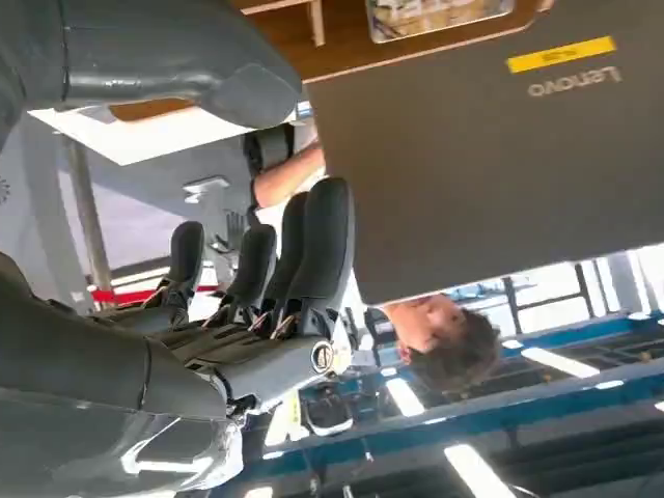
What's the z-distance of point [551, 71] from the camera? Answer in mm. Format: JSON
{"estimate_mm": 335}

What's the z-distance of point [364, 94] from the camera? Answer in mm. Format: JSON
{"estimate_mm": 332}

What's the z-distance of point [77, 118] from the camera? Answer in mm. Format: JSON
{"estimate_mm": 471}

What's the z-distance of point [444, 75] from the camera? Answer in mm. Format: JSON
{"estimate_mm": 336}

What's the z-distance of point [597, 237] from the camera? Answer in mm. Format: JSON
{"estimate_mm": 302}

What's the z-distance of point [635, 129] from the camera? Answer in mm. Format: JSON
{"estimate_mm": 323}

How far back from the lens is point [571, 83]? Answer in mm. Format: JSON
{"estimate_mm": 333}

